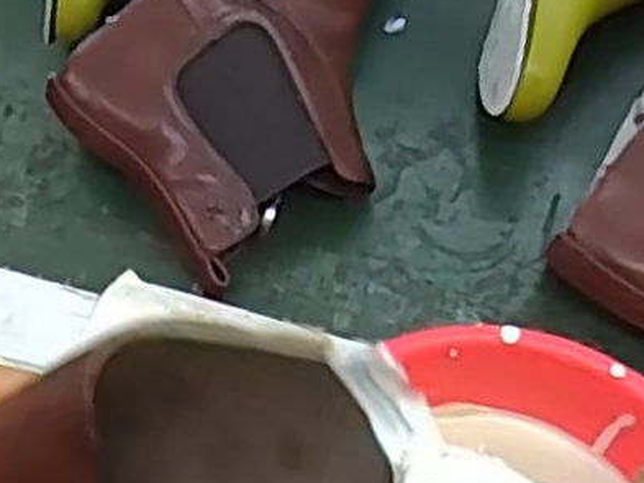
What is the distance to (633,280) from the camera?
1.691 feet

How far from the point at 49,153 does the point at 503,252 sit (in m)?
0.265

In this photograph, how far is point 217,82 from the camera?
556mm

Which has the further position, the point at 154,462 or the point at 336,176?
the point at 336,176

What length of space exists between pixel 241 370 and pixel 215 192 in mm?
291

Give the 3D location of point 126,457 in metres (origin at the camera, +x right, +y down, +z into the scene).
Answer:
(-0.048, 0.053, 0.252)

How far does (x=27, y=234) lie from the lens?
56.9 centimetres

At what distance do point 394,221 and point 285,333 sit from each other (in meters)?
0.343

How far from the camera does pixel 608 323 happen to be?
0.547 metres

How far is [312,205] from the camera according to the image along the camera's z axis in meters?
0.585

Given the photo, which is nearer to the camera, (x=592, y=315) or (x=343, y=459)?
(x=343, y=459)

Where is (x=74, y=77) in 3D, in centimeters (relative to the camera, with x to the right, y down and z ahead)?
(-13.4, -8.9, 56.0)

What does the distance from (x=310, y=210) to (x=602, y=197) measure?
154mm

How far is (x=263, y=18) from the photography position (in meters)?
0.574

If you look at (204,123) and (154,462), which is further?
(204,123)

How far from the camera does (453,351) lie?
16.76 inches

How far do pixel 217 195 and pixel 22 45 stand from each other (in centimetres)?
19.8

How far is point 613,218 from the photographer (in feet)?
1.733

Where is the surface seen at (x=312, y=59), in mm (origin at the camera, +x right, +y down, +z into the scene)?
(-6, -100, 578)

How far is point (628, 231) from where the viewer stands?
52.4 cm

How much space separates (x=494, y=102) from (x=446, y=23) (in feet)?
0.357
